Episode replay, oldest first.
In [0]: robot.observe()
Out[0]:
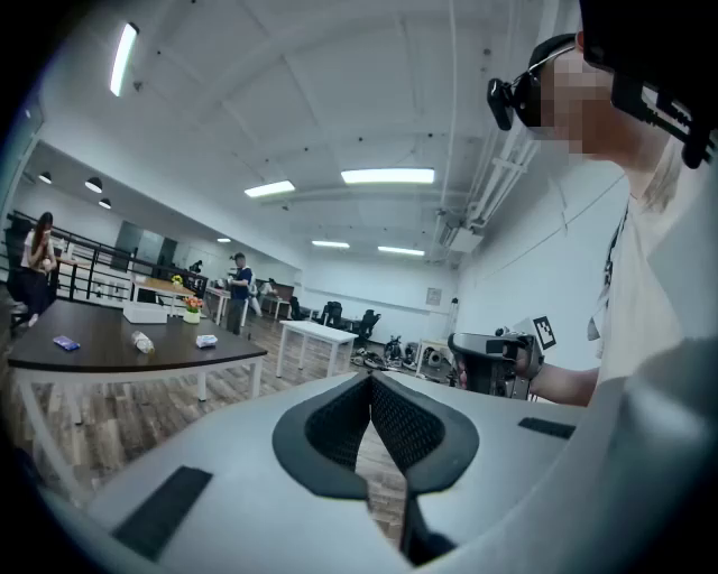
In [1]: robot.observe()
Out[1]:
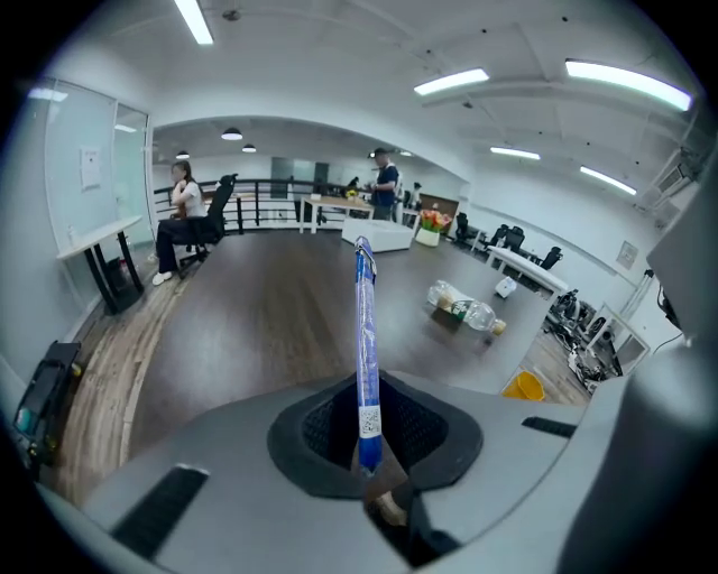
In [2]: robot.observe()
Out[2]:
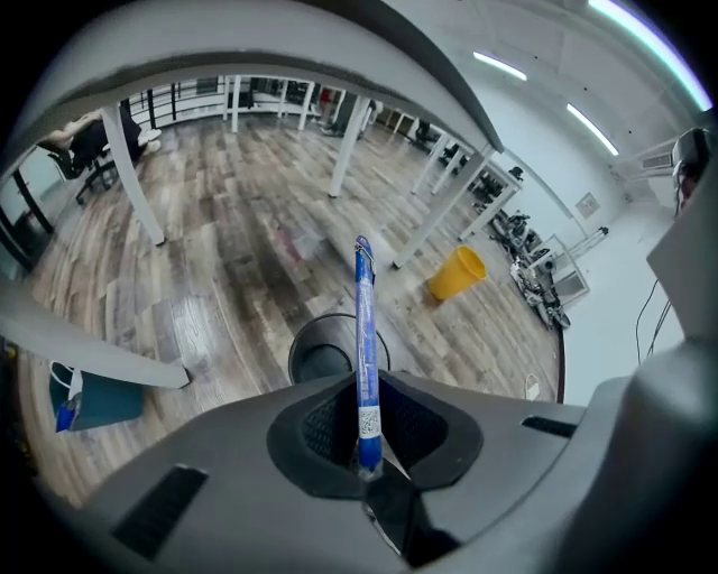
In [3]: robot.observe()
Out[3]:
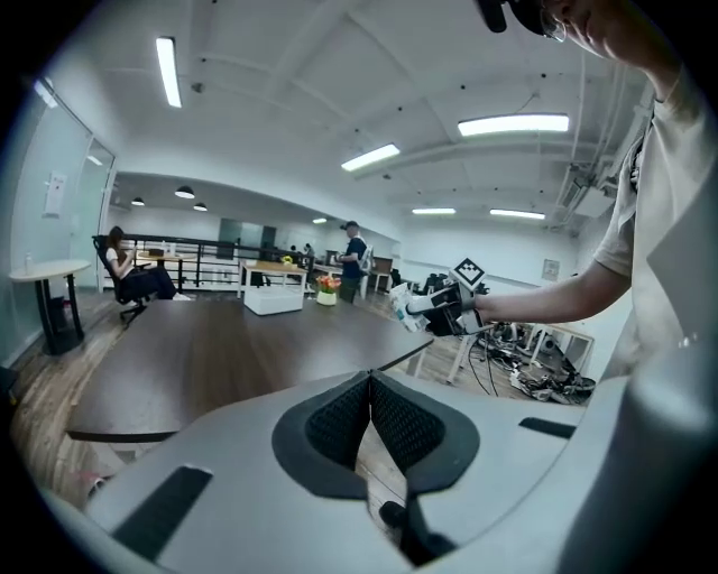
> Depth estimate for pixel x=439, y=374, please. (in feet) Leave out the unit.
5.8
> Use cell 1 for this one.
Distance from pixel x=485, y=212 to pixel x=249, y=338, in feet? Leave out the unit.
21.1
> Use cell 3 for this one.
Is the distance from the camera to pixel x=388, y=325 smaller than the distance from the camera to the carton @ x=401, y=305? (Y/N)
N
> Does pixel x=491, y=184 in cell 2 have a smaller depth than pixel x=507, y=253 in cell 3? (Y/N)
Y
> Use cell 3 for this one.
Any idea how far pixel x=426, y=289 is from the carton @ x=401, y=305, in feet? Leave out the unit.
17.1
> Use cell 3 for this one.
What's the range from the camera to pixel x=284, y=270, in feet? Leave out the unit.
8.3
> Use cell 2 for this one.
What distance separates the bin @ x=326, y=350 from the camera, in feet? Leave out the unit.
2.0
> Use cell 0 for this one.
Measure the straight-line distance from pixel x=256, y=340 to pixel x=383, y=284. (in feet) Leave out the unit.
13.6
